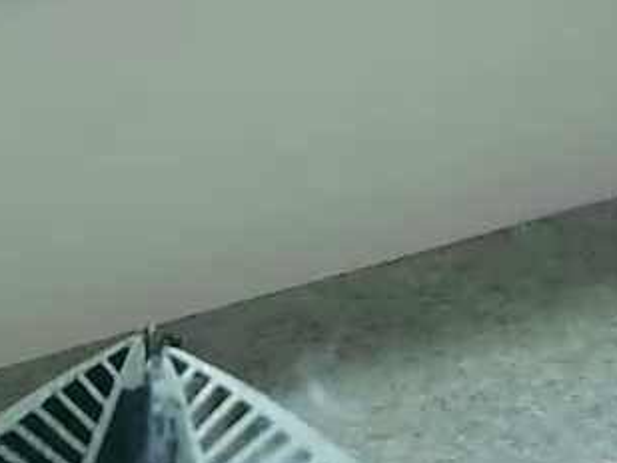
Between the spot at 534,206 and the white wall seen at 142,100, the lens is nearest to the white wall seen at 142,100.
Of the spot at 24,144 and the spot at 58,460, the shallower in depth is the spot at 58,460.
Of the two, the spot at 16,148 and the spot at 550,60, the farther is the spot at 550,60.
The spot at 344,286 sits 56cm from the camera.
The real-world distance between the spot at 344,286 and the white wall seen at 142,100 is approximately 17cm.
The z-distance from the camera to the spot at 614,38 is 58cm.
